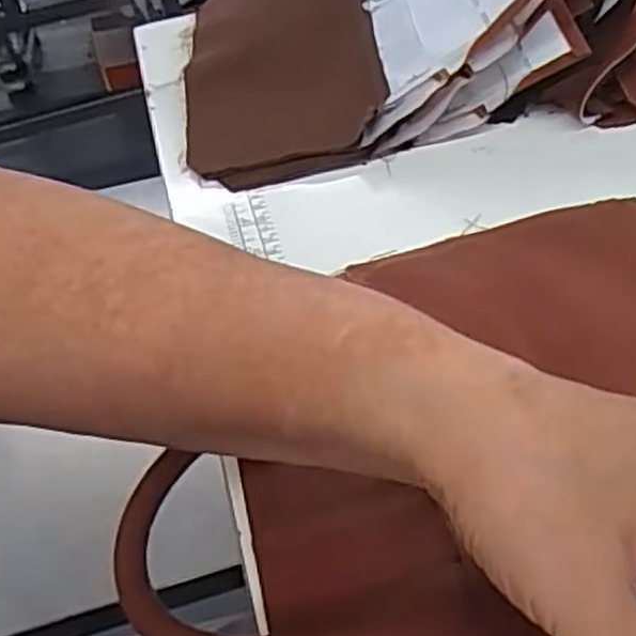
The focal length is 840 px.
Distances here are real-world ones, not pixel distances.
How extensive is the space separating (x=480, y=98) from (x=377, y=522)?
262 millimetres

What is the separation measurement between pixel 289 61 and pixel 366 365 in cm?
34.6

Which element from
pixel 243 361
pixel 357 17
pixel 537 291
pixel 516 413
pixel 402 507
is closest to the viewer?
pixel 516 413

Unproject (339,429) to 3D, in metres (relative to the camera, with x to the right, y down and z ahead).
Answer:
(0.007, 0.030, 0.238)

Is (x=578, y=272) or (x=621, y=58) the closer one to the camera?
(x=578, y=272)

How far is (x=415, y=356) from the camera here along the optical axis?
228 millimetres

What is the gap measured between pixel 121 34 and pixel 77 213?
2.020m

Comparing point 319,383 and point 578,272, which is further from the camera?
point 578,272

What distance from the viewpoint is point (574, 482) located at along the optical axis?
0.209 m

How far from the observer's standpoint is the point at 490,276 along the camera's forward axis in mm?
373

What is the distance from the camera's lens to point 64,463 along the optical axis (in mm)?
702

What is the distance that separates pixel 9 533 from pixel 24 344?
45.6cm

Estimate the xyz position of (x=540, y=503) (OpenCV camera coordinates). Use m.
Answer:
(0.056, 0.046, 0.206)

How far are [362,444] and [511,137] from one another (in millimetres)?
286

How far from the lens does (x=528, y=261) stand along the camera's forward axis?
1.235ft

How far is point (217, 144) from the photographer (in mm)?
481

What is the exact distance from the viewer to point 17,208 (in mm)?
279

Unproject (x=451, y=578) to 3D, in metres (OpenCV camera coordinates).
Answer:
(0.045, 0.084, 0.278)

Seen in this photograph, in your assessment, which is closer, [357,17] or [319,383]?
[319,383]

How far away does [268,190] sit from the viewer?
458 millimetres

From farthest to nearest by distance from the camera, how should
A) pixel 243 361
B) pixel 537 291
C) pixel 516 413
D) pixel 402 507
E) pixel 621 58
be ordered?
1. pixel 621 58
2. pixel 537 291
3. pixel 402 507
4. pixel 243 361
5. pixel 516 413

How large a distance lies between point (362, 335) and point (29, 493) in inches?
20.91

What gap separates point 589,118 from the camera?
1.488ft
